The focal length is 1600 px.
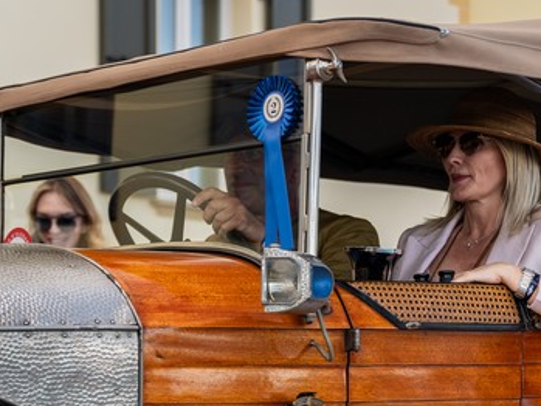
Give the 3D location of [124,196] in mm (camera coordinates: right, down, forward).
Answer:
(-357, -17, 3906)

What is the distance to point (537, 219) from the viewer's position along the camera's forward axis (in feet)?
13.3

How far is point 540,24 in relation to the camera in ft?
12.2

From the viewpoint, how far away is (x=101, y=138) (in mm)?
3861

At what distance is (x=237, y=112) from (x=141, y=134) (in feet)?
1.10

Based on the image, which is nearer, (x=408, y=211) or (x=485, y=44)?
(x=485, y=44)

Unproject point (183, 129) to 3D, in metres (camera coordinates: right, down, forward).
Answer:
(-0.20, -0.17, 3.63)

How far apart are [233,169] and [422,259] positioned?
0.96 m

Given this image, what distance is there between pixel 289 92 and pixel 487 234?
1.05 meters

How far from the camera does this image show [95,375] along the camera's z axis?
117 inches

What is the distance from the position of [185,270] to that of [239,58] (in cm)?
49

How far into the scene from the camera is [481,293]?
3.60 meters

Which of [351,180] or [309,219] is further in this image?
[351,180]

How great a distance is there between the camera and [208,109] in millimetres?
3562

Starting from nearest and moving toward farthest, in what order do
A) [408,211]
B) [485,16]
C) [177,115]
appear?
1. [177,115]
2. [408,211]
3. [485,16]

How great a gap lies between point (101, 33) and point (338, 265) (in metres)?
6.60

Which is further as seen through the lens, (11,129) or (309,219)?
(11,129)

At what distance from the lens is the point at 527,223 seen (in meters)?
4.05

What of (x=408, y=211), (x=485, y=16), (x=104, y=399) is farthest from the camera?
(x=485, y=16)

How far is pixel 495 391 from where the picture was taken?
11.7 ft

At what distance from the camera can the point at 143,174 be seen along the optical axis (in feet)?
12.4

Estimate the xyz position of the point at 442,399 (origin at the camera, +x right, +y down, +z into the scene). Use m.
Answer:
(0.37, 0.42, 3.47)

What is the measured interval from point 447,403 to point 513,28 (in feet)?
2.79
